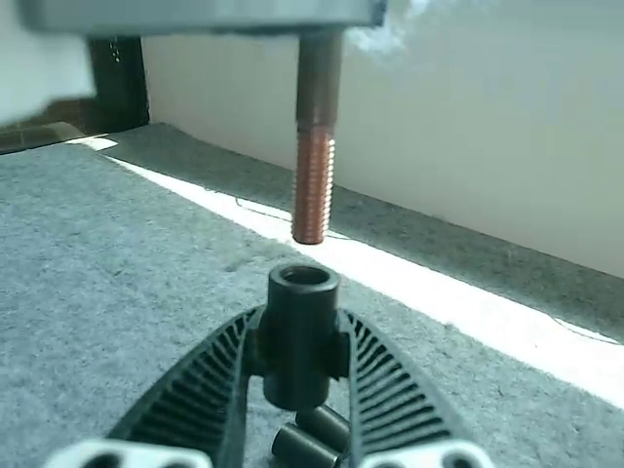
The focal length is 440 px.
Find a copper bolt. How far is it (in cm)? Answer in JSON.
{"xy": [319, 48], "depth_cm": 9.2}
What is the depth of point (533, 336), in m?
0.337
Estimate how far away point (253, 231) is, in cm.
45.3
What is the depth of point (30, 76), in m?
0.639
